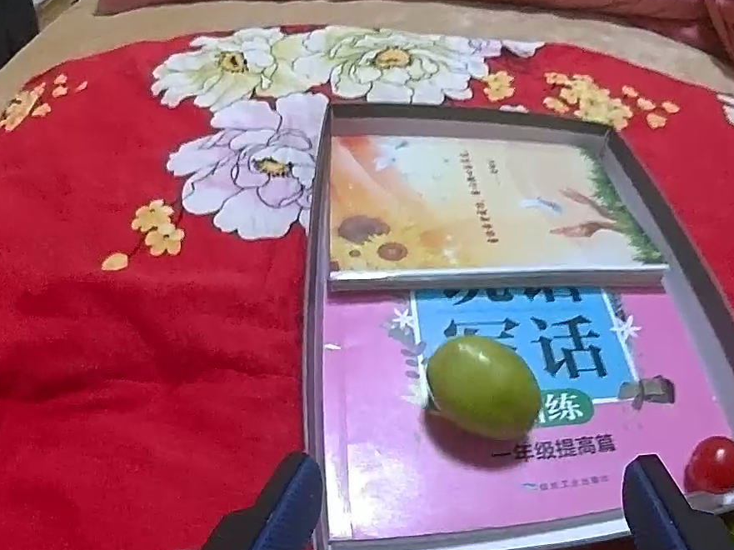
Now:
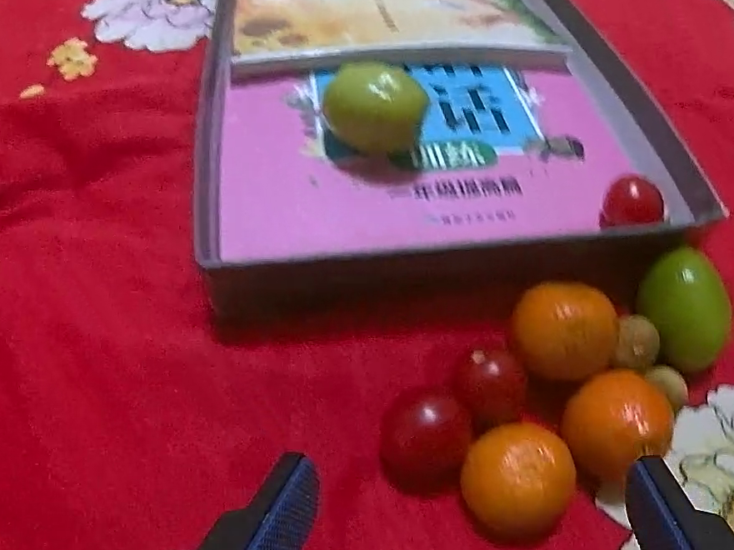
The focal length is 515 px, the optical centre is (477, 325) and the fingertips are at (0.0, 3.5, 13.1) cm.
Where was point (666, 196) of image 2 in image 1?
out of view
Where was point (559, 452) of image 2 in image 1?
out of view
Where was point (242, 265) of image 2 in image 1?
out of view
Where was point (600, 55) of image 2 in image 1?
[696, 276]
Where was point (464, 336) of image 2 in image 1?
out of view
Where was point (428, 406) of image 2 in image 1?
out of view
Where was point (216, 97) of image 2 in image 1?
[315, 324]
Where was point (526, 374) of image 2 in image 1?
out of view
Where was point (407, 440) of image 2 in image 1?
out of view
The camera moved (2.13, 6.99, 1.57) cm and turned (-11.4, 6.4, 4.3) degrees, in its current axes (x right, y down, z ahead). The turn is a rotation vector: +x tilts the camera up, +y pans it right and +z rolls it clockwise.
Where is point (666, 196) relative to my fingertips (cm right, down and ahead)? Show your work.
Match in image 1: out of view, so can't triangulate
Depth by eye ≈ 25.4 cm
Right of the camera ≈ 10.0 cm
Down from the camera ≈ -6.9 cm
From the fingertips = (right, down, depth) − fingertips = (10.0, -6.9, 25.4) − (0.0, 3.5, 13.1) = (10.0, -10.4, 12.3) cm
If I closed now, would that point be between the fingertips? no
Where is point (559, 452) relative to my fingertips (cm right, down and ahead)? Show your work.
Match in image 1: out of view, so can't triangulate
Depth by eye ≈ 16.9 cm
Right of the camera ≈ 2.8 cm
Down from the camera ≈ 4.3 cm
From the fingertips = (right, down, depth) − fingertips = (2.8, 4.3, 16.9) − (0.0, 3.5, 13.1) = (2.8, 0.8, 3.8) cm
If I closed now, would that point be between the fingertips? no
